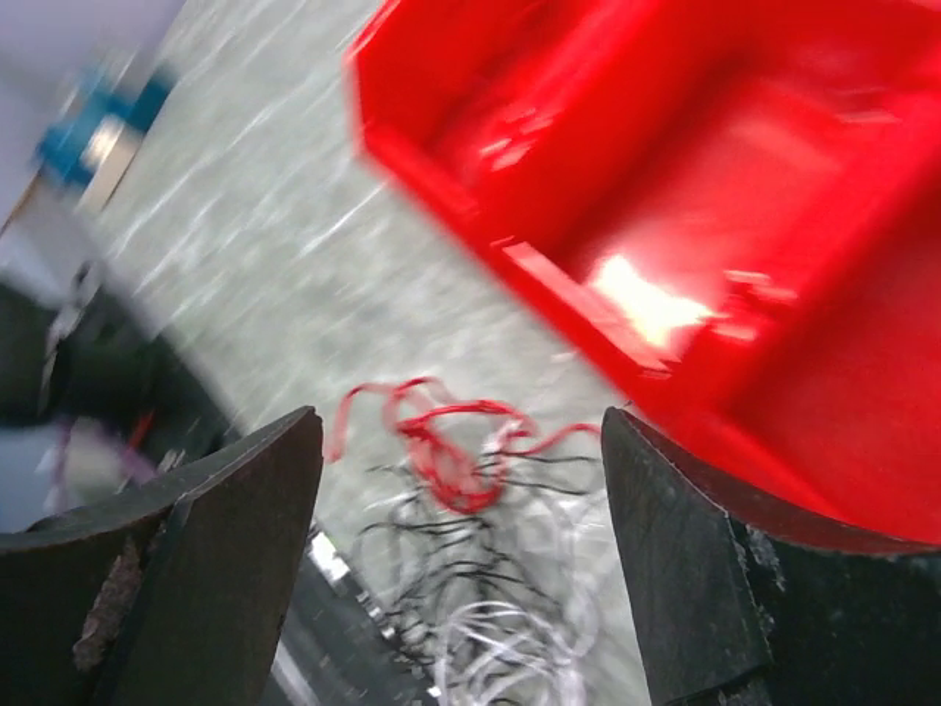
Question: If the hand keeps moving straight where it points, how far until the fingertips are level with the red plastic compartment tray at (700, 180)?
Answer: approximately 0.169 m

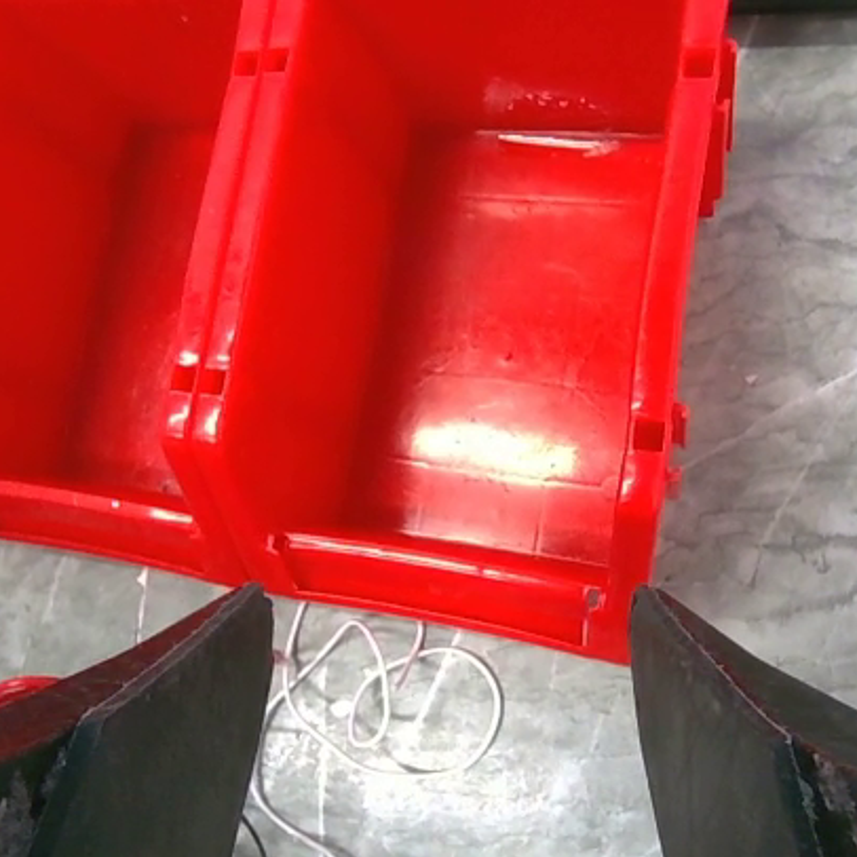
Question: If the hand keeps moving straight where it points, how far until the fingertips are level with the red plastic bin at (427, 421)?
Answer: approximately 0.120 m

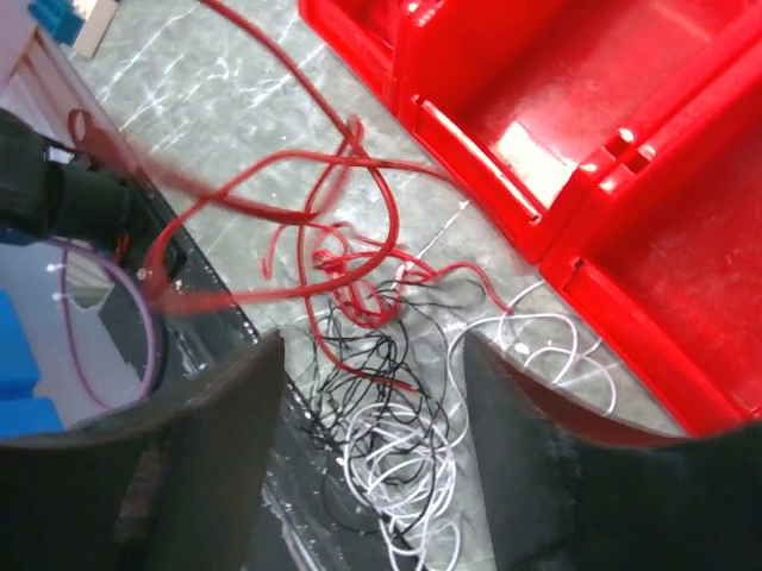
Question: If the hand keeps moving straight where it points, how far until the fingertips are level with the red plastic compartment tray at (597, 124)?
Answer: approximately 0.148 m

